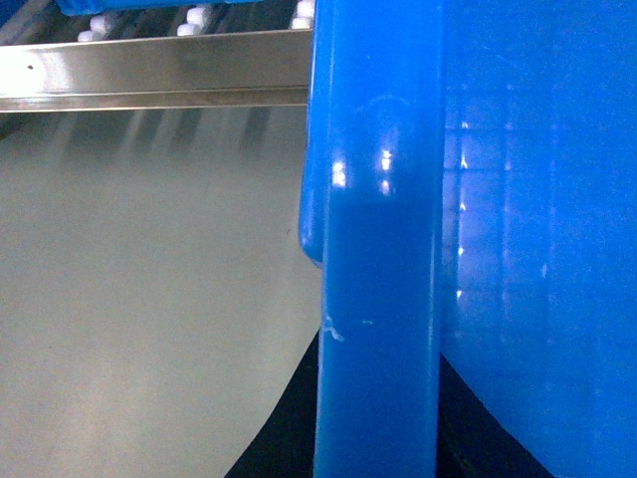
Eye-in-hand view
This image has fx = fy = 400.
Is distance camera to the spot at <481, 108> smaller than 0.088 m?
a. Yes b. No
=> b
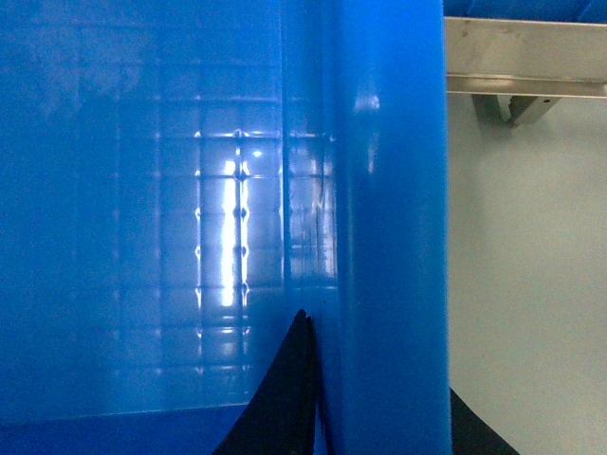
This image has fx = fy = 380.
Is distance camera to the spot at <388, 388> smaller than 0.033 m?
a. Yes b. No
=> b
